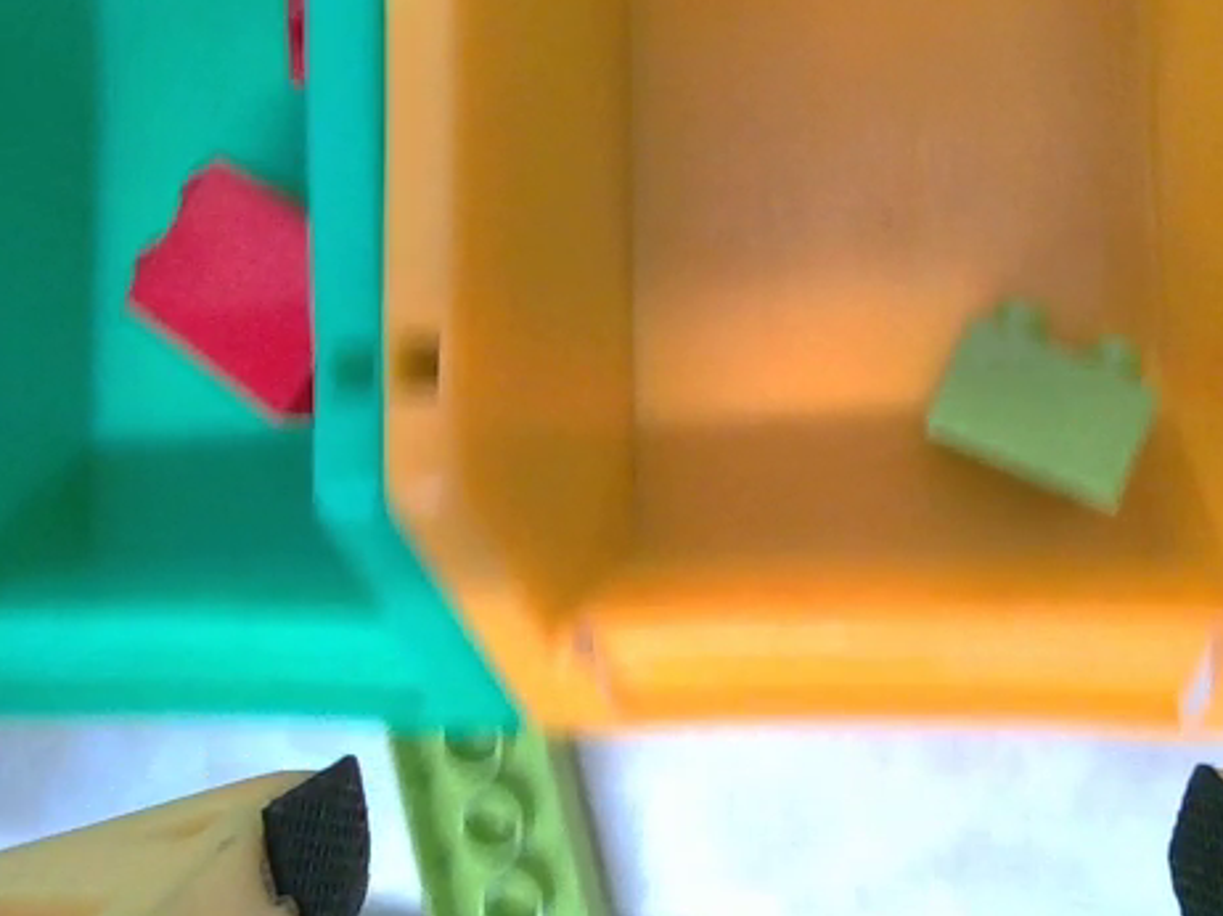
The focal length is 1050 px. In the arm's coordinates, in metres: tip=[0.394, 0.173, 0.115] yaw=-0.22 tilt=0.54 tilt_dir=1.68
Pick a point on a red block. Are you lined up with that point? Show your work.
Red block: at (221, 284)
Where the gripper would land: (847, 686)
Gap right in the image ≈ -0.109 m
Gap up in the image ≈ 0.067 m
Image right, in the arm's axes = (cos(yaw), sin(yaw)) = (cos(-0.22), sin(-0.22)) = (0.976, -0.218)
Image up, in the arm's axes = (-sin(yaw), cos(yaw)) = (0.218, 0.976)
Move = gap right × image right + gap up × image up = -0.109 × (0.976, -0.218) + 0.067 × (0.218, 0.976) = (-0.092, 0.089) m
New position = tip + move = (0.394, 0.173) + (-0.092, 0.089) = (0.302, 0.262) m
Length of the move = √((-0.092)² + 0.089²) = 0.128 m
Lined up (within 0.02 m)? 0.128 ≥ 0.02, so no
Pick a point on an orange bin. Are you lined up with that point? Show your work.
Orange bin: at (779, 75)
Where the gripper would land: (847, 686)
Gap right in the image ≈ -0.015 m
Gap up in the image ≈ 0.109 m
Image right, in the arm's axes = (cos(yaw), sin(yaw)) = (cos(-0.22), sin(-0.22)) = (0.976, -0.218)
Image up, in the arm's axes = (-sin(yaw), cos(yaw)) = (0.218, 0.976)
Move = gap right × image right + gap up × image up = -0.015 × (0.976, -0.218) + 0.109 × (0.218, 0.976) = (0.009, 0.110) m
New position = tip + move = (0.394, 0.173) + (0.009, 0.110) = (0.403, 0.283) m
Length of the move = √(0.009² + 0.110²) = 0.110 m
Lined up (within 0.02 m)? 0.110 ≥ 0.02, so no
